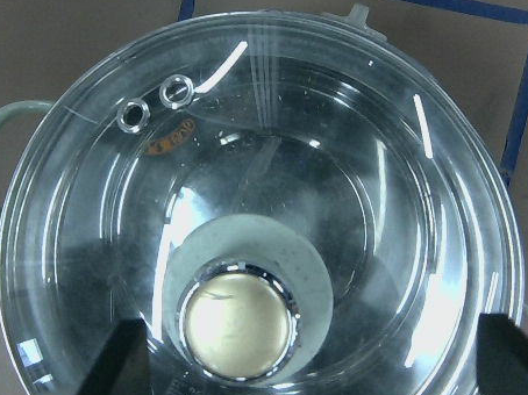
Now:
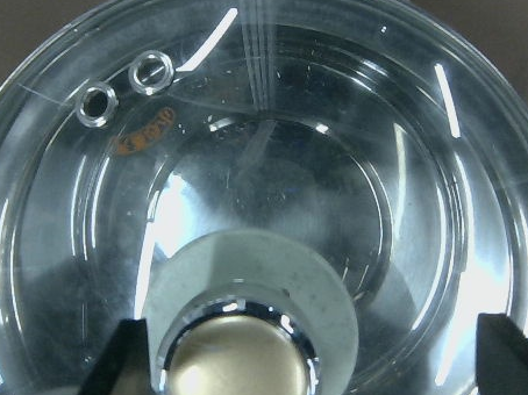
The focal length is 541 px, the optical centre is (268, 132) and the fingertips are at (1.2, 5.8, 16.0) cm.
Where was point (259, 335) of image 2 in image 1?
[254, 289]
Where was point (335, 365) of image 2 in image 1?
[314, 323]
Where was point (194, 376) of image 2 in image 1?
[203, 319]
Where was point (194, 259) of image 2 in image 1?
[206, 236]
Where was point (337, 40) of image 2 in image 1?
[326, 70]
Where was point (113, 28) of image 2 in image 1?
[147, 56]
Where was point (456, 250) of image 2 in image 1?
[429, 254]
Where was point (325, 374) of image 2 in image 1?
[305, 330]
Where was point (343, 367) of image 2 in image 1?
[320, 324]
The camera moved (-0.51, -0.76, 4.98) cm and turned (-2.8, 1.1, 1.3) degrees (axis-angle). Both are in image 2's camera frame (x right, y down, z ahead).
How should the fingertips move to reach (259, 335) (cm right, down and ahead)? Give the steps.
Same point in image 1: (254, 289)
Lens distortion: small
Corrected for the turn = (254, 289) rotated by (2.8, -1.1, -1.3) degrees = (247, 261)
Disparity in y = 261 - 335 = -74 px
Pixels from centre = 261 - 132 = 129 px
Depth = (focal length * move down - pixels from centre * move ahead) / disparity = (541 * (-0.76) - 129 * 4.98) / (-74) = (-411.16 - 642.42) / (-74) = -1053.58 / (-74) = 14.2 cm
Right of the camera = (x - centre x) * depth / focal length = (259 - 268) * 14.2 / 541 = -0.2 cm
Down from the camera = (y - centre y) * depth / focal length = (335 - 132) * 14.2 / 541 = 5.3 cm
From the fingertips = (right, down, depth) - fingertips = (-0.2, 5.3, 14.2) - (1.2, 5.8, 16.0) = (-1.4, -0.5, -1.8) cm
Between the fingers? yes
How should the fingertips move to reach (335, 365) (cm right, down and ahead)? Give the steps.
Same point in image 1: (314, 323)
Lens distortion: small
Corrected for the turn = (314, 323) rotated by (2.8, -1.1, -1.3) degrees = (307, 293)
Disparity in y = 293 - 365 = -72 px
Pixels from centre = 293 - 132 = 161 px
Depth = (focal length * move down - pixels from centre * move ahead) / disparity = (541 * (-0.76) - 161 * 4.98) / (-72) = (-411.16 - 801.78) / (-72) = -1212.94 / (-72) = 16.8 cm
Right of the camera = (x - centre x) * depth / focal length = (335 - 268) * 16.8 / 541 = 2.1 cm
Down from the camera = (y - centre y) * depth / focal length = (365 - 132) * 16.8 / 541 = 7.2 cm
From the fingertips = (right, down, depth) - fingertips = (2.1, 7.2, 16.8) - (1.2, 5.8, 16.0) = (0.9, 1.4, 0.8) cm
Between the fingers? maybe
